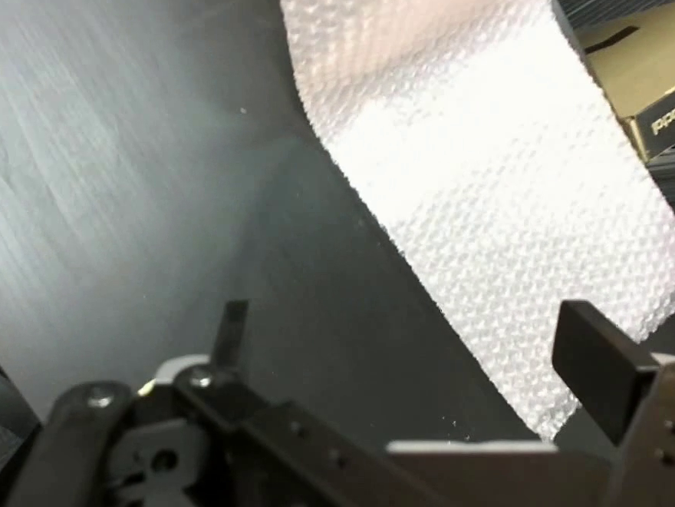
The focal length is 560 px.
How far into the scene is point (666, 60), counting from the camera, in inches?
Roughly 25.8 inches.

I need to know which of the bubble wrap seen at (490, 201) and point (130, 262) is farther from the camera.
The bubble wrap seen at (490, 201) is deeper.

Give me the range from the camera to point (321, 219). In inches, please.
It's about 16.6 inches away.

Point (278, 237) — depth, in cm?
Point (278, 237) sits about 41.3 centimetres away.

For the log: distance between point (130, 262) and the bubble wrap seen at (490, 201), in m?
About 0.273 metres.

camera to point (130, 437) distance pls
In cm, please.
The depth is 10.5 centimetres.

